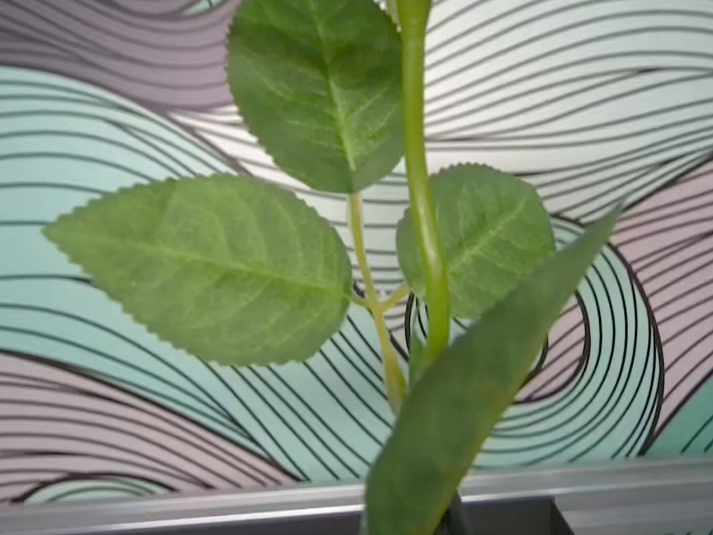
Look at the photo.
Please tell me the depth of the spot at pixel <189, 385> as seen from the camera. Report lengths in inches. A rough figure will do.
Answer:
approximately 12 in
what is distance between the spot at pixel <169, 147> and the spot at pixel <192, 445>
Report lengths in inches. A rough figure will do.
Answer:
approximately 7 in
Estimate the camera's range to the spot at pixel <151, 143>. Report lengths in inches. A rough figure will do.
Answer:
approximately 11 in
What's the depth to the spot at pixel <62, 87>, in inches? A rough figure will do.
Answer:
approximately 11 in
distance camera the spot at pixel <192, 445>
Report lengths in inches. A rough figure will do.
Answer:
approximately 12 in
Find the distance between the spot at pixel <62, 87> and the spot at pixel <151, 143>. Report lengths in inches. A rough figure will do.
Answer:
approximately 2 in
